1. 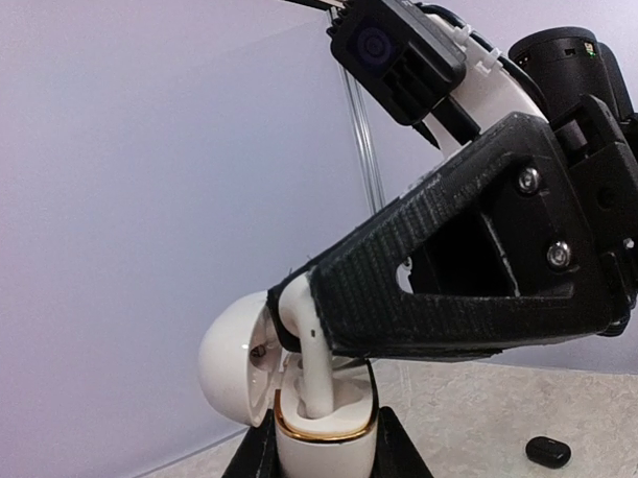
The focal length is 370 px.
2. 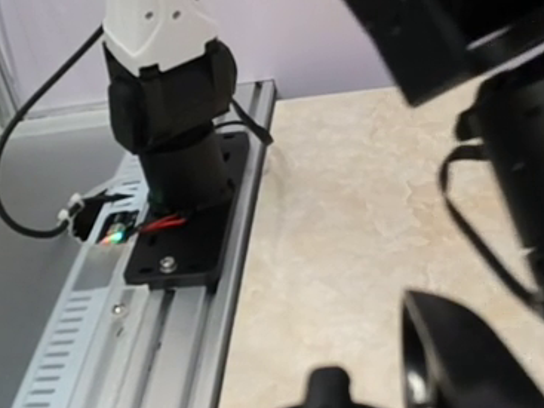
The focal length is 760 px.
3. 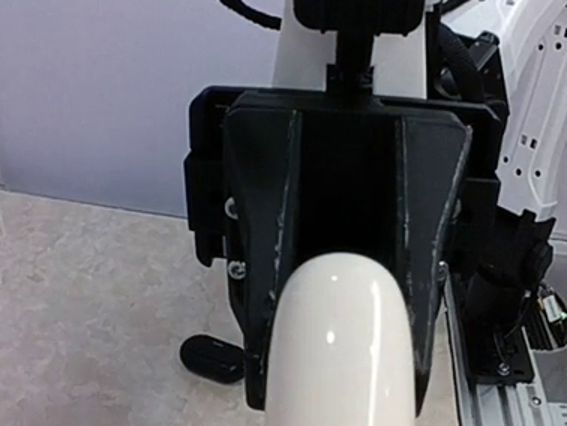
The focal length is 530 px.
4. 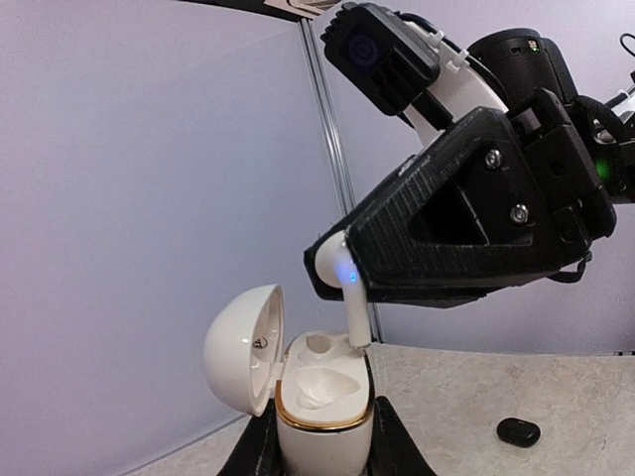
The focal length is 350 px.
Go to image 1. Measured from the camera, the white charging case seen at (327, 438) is 63 millimeters away.
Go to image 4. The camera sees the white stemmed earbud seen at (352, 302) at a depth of 87 millimeters.
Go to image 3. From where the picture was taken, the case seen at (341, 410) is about 69 millimeters away.
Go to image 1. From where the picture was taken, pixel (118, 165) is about 551 millimeters away.
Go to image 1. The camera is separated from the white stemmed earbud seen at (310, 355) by 68 millimeters.
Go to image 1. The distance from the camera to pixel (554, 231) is 82 millimeters.
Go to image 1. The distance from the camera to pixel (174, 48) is 620 millimeters.
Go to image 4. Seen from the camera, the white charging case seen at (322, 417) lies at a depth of 64 millimeters.
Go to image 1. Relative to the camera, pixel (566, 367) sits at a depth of 620 millimeters.
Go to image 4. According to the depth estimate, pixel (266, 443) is 65 millimeters from the camera.
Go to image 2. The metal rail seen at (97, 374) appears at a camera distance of 461 millimeters.
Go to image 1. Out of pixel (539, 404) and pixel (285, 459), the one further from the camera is pixel (539, 404).
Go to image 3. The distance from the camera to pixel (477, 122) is 160 millimeters.
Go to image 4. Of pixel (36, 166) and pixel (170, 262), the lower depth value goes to pixel (36, 166).
